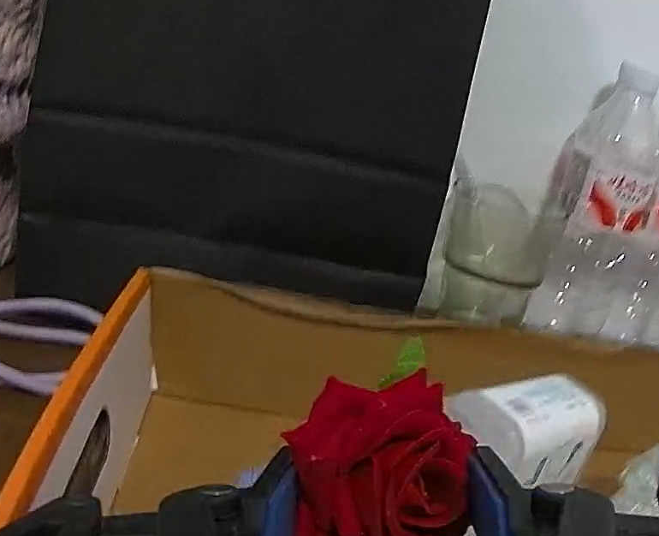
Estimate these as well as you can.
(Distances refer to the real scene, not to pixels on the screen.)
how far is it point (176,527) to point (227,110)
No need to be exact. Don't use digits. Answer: thirty centimetres
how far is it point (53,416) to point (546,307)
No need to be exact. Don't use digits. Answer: thirty-eight centimetres
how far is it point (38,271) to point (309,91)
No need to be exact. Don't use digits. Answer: twenty centimetres
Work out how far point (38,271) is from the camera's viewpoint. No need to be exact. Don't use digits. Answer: thirty-seven centimetres
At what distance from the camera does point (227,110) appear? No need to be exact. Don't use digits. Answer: thirty-five centimetres
